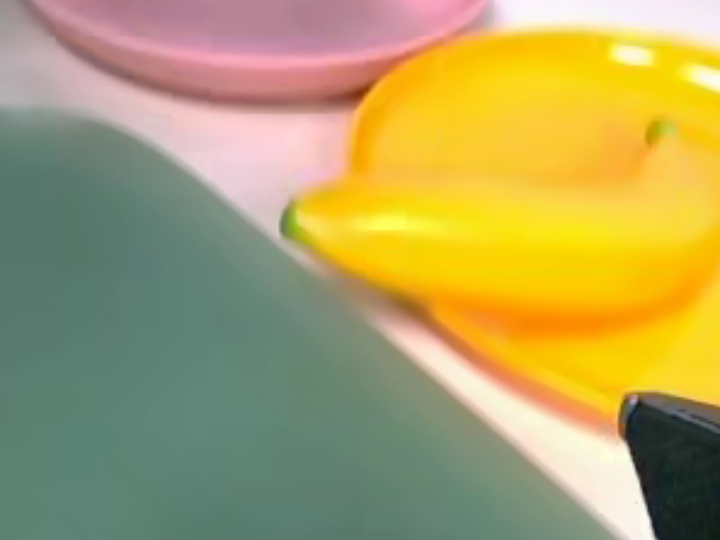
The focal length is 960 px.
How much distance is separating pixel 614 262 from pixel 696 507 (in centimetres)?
18.5

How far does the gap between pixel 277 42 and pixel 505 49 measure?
86 mm

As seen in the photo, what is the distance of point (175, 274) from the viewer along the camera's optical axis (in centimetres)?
27.4

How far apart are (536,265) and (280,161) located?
10.6 centimetres

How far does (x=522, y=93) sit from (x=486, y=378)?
14.5 centimetres

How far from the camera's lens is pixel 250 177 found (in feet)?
1.052

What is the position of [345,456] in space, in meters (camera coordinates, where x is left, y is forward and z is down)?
(0.004, 0.233, 0.046)

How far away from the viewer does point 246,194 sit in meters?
0.313

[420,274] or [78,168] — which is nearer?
[420,274]

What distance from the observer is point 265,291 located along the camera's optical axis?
275 mm

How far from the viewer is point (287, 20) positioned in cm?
40.1

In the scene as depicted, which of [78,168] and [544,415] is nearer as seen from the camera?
[544,415]

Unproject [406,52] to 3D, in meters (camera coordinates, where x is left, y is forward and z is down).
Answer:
(-0.015, 0.360, -0.077)

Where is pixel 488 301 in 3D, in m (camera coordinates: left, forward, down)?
(-0.033, 0.264, 0.009)

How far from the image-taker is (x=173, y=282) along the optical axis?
271 millimetres

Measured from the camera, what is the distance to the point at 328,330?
0.875 feet

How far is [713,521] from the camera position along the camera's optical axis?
8.7 cm

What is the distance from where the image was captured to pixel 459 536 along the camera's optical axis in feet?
0.722

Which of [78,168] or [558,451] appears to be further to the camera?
[78,168]

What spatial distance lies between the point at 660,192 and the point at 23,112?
8.14 inches

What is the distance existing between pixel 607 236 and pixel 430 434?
0.071 m
